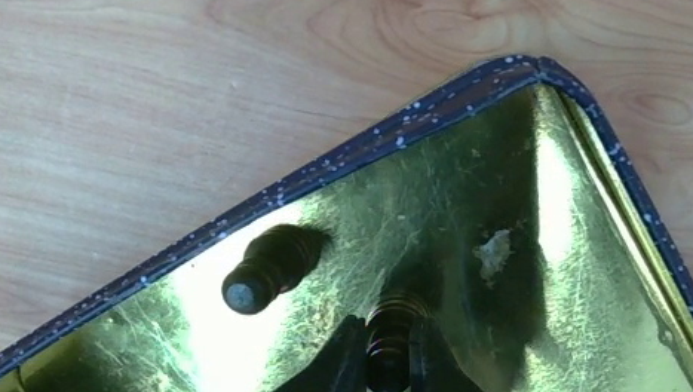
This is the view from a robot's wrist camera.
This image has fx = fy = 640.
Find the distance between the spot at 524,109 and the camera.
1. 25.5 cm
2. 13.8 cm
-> 2.
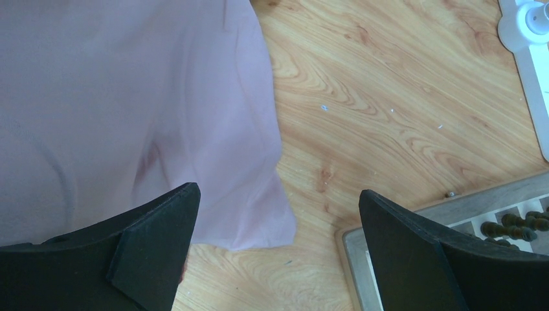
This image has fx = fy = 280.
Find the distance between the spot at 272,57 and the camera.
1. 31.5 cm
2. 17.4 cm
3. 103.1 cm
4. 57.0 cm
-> 1.
